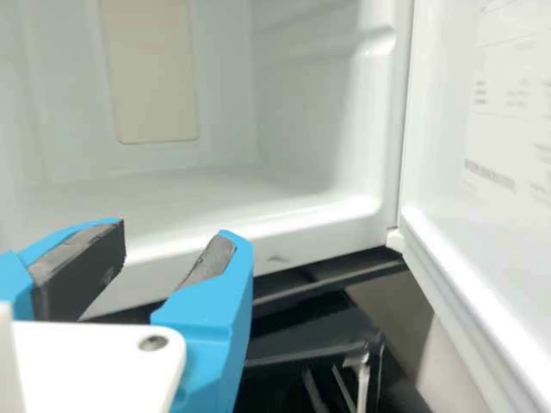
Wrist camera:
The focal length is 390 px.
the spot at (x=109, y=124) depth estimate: 18.6 inches
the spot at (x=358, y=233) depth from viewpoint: 13.0 inches
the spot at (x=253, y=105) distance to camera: 21.1 inches
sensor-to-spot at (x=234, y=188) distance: 16.8 inches
